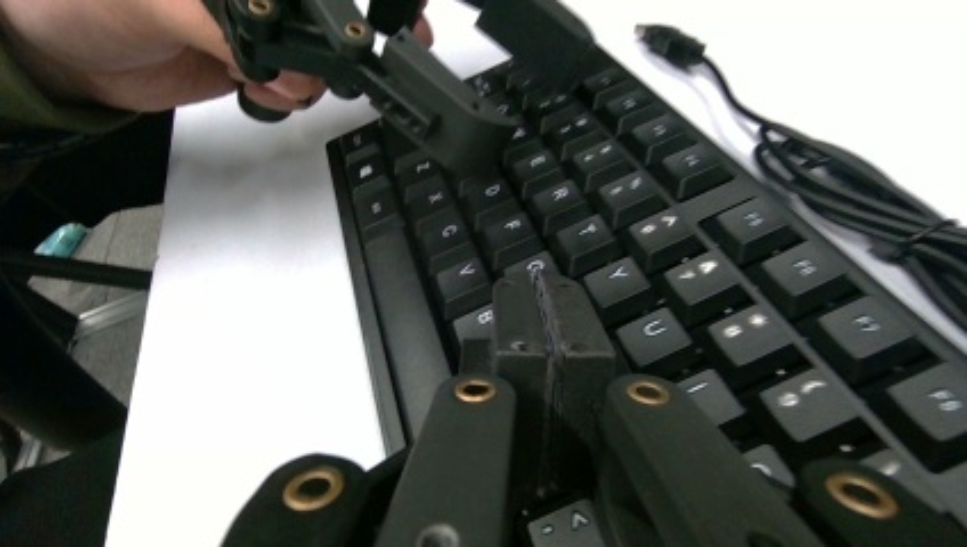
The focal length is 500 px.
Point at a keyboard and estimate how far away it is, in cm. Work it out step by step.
Pixel: (616, 203)
Edges: (345, 228), (901, 304)
Apparent size = √((901 − 345)² + (304 − 228)²) = 561 px
Physical size ≈ 16.5 cm
Distance = focal length × physical size / apparent size = 500 × 16.5 / 561 = 14.7 cm
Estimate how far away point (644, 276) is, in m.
0.14
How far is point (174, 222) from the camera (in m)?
0.24
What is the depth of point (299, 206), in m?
0.22
